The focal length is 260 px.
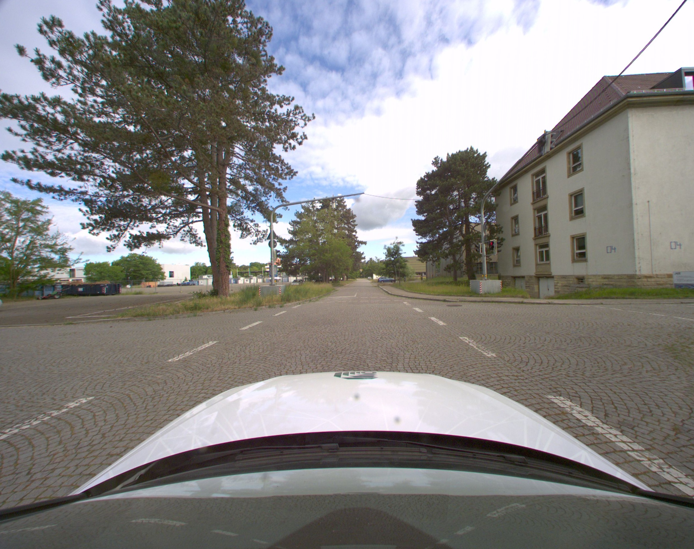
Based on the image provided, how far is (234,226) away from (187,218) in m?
3.68

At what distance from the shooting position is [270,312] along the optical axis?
11810mm

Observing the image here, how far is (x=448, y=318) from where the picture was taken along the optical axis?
8565mm

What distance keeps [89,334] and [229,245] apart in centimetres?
985

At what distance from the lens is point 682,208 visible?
1634cm

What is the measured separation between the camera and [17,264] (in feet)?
75.9

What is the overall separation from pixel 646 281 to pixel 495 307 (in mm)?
13657

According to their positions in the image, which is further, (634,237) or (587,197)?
(587,197)

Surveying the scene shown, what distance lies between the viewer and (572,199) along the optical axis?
21.3 m

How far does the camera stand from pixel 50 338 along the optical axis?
24.6 feet

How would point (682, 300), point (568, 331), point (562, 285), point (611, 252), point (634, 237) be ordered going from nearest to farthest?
point (568, 331), point (682, 300), point (634, 237), point (611, 252), point (562, 285)

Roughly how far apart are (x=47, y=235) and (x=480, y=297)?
1571 inches

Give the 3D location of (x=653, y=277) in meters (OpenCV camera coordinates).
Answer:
(19.02, 0.27, 16.34)

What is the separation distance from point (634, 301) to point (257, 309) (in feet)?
59.5

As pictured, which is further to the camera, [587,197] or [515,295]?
[587,197]

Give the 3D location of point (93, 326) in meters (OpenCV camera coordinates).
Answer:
(-9.60, 1.97, 9.66)

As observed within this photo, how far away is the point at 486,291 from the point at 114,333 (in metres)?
18.2

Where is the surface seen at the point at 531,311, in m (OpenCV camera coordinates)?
(6.79, 1.42, 9.81)

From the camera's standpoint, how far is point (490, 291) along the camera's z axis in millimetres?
16623

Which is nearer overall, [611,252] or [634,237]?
[634,237]

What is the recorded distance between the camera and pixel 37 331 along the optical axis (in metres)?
9.12

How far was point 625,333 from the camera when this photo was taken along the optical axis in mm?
6181

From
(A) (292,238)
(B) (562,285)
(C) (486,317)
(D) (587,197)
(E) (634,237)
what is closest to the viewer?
(C) (486,317)
